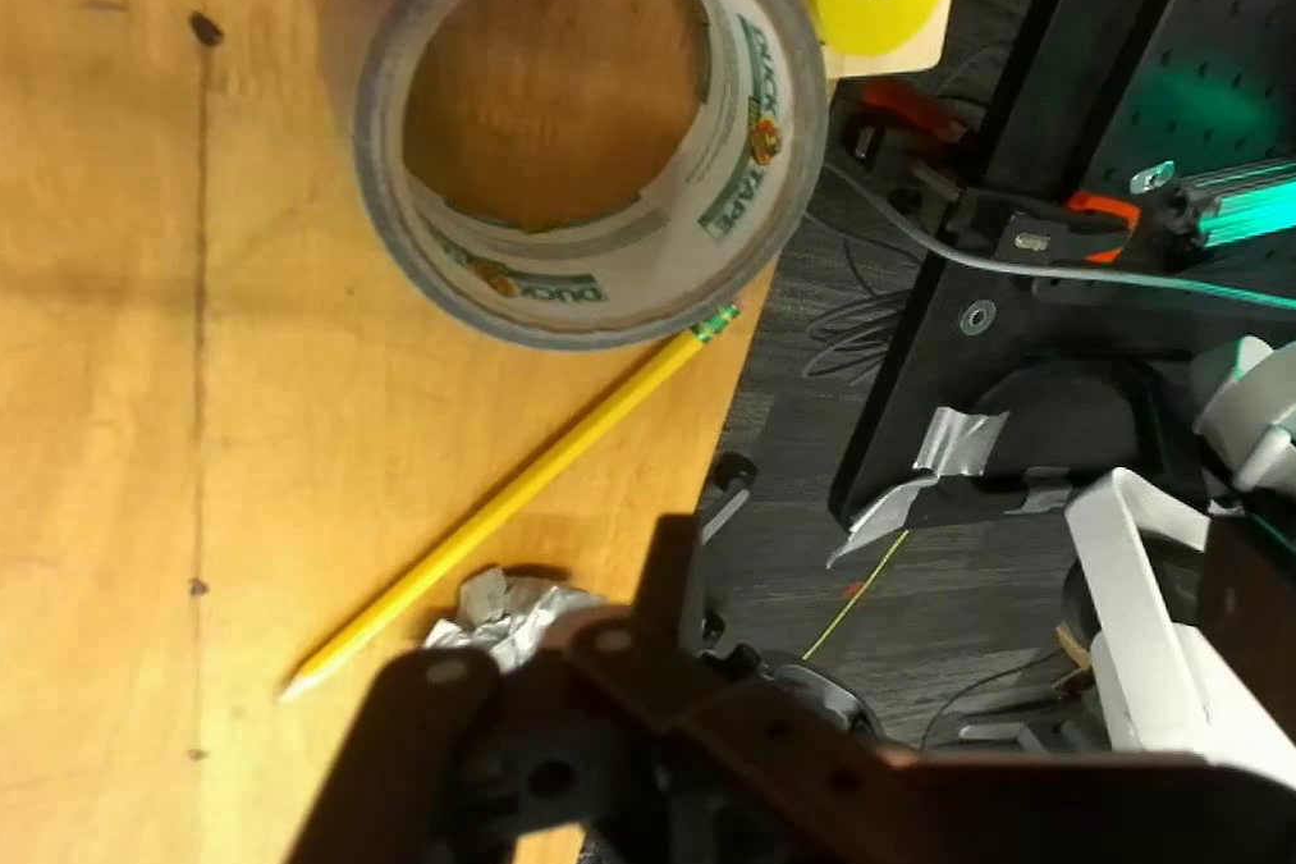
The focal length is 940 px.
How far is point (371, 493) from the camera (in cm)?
25.6
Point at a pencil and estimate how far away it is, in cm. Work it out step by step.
Pixel: (333, 653)
Opposite edges: (281, 700), (730, 305)
Size in pixels = √((730 − 281)² + (700 − 305)²) = 598 px
Real size ≈ 17.7 cm
Distance = focal length × real size / size in pixels = 940 × 17.7 / 598 = 27.8 cm
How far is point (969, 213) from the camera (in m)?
0.37
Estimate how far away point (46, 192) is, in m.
0.18
